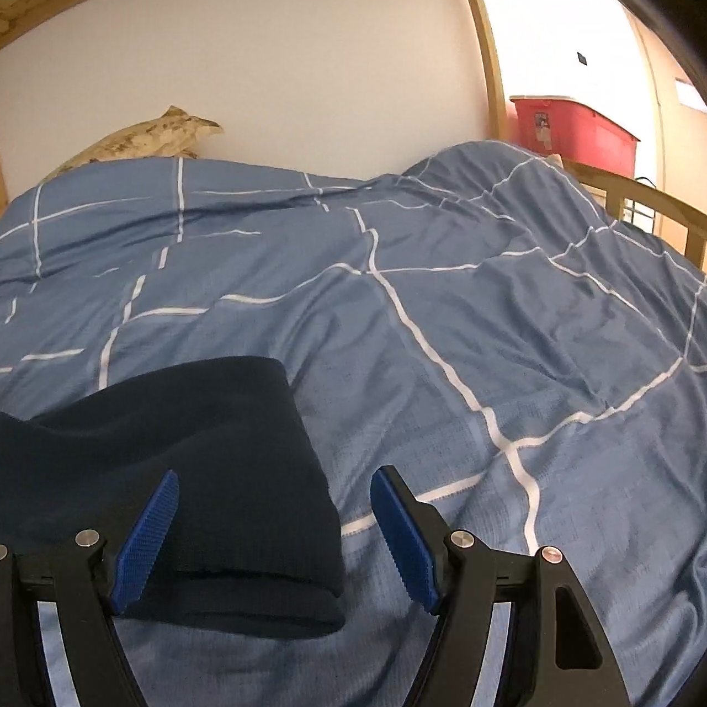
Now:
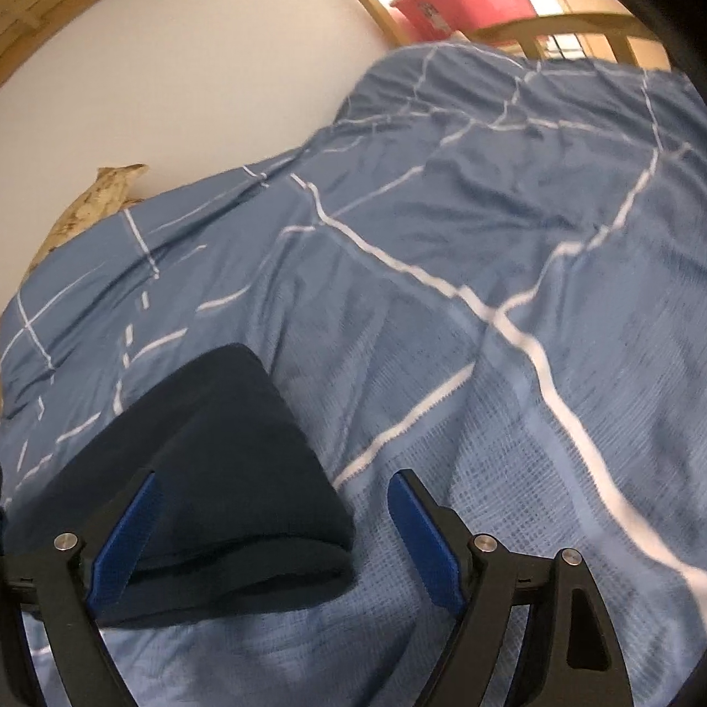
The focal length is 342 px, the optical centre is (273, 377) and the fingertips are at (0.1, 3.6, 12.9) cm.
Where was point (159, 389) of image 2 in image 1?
[185, 373]
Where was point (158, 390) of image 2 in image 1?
[183, 373]
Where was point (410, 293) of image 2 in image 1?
[437, 387]
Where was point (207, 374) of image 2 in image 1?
[244, 382]
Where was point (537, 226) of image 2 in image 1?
[562, 380]
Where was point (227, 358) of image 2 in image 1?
[267, 374]
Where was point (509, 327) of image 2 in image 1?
[518, 463]
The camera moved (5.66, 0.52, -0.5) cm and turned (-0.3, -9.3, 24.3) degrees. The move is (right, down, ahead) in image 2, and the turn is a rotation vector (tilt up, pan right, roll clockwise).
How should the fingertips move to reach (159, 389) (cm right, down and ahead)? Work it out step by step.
Match in image 1: (185, 373)
Lens distortion: small
Corrected for the turn = (185, 373) rotated by (0.3, 9.3, -24.3) degrees = (246, 396)
Shift in x = 246 − 159 = 87 px
Pixels from centre = 246 − 273 = -27 px
Depth = (focal length × move right − pixels from centre × move ahead) / shift = (342 × 5.66 − (-27) × (-0.5)) / 87 = (1935.72 − 13.5) / 87 = 1922.22 / 87 = 22.1 cm
Right of the camera ≈ -7.7 cm
Down from the camera ≈ 0.9 cm
From the fingertips = (right, down, depth) − fingertips = (-7.7, 0.9, 22.1) − (0.1, 3.6, 12.9) = (-7.8, -2.7, 9.2) cm
If I closed now, would that point be between the fingertips? no
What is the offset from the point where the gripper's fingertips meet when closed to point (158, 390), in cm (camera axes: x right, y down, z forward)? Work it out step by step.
Match in image 1: (183, 373)
Lens distortion: small
Corrected for the turn = (183, 373) rotated by (0.3, 9.3, -24.3) degrees = (245, 396)
Shift in x = 245 − 158 = 87 px
Pixels from centre = 245 − 273 = -28 px
Depth = (focal length × move right − pixels from centre × move ahead) / shift = (342 × 5.66 − (-28) × (-0.5)) / 87 = (1935.72 − 14) / 87 = 1921.72 / 87 = 22.1 cm
Right of the camera ≈ -7.8 cm
Down from the camera ≈ 0.9 cm
From the fingertips = (right, down, depth) − fingertips = (-7.8, 0.9, 22.1) − (0.1, 3.6, 12.9) = (-7.9, -2.7, 9.2) cm
If I closed now, would that point be between the fingertips? no
